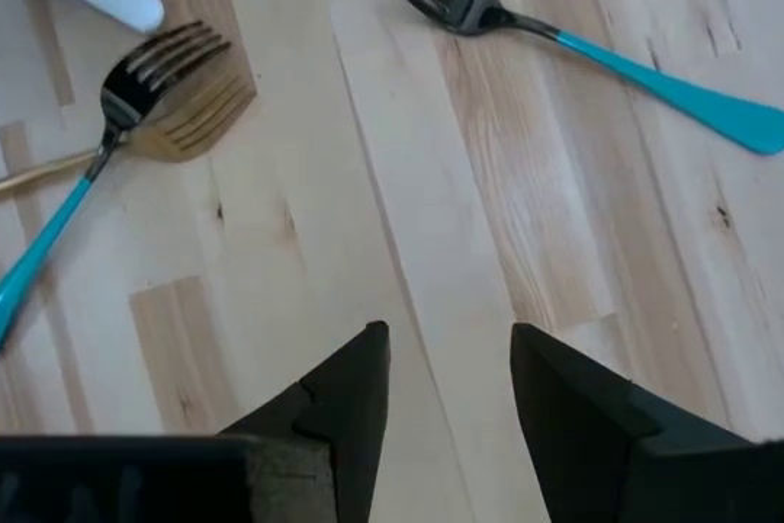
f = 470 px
Along the tool axis, the blue-handled fork @ column 751, row 122 sits beyond the tool tip by 121 millimetres.
Relative to the end effector, the blue-handled fork @ column 751, row 122 falls on the right.
In the wrist camera image, the vertical offset of the blue-handled fork @ column 751, row 122 from the gripper's pointing line is 41 millimetres up.
